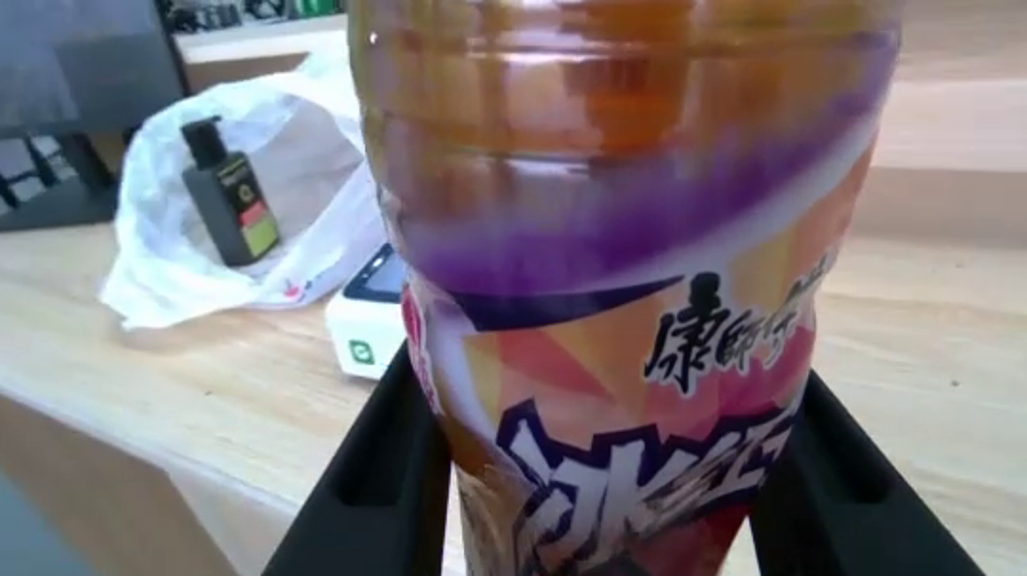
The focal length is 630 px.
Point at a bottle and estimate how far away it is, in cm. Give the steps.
Pixel: (219, 177)
Opposite edges: (195, 206), (253, 177)
Apparent span = √((253 − 195)² + (206 − 177)²) = 65 px
True span ≈ 6.0 cm
Distance = focal length × true span ÷ apparent span = 630 × 6.0 ÷ 65 = 58.2 cm
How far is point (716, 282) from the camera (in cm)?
6.6
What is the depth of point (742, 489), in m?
0.088
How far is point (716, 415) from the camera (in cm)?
7.6
